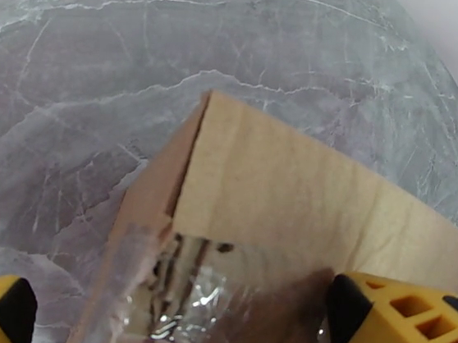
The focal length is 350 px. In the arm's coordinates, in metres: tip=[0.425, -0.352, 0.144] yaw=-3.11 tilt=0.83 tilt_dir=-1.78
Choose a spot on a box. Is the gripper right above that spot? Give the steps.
Box: pixel (251, 203)
Where the gripper would land: (191, 297)
Offset right in the image ≈ 0.008 m
Offset up in the image ≈ 0.026 m
Image right, in the arm's axes = (cos(yaw), sin(yaw)) = (cos(-3.11), sin(-3.11)) = (-1.000, -0.032)
Image up, in the arm's axes = (-sin(yaw), cos(yaw)) = (0.032, -1.000)
Move = offset right · image right + offset up · image up = 0.008 · (-1.000, -0.032) + 0.026 · (0.032, -1.000) = (-0.007, -0.026) m
Target = tip + move = (0.425, -0.352) + (-0.007, -0.026) = (0.418, -0.378) m
Distance to move = √((-0.007)² + (-0.026)²) = 0.027 m
Lined up (within 0.02 m)? 0.027 ≥ 0.02, so no
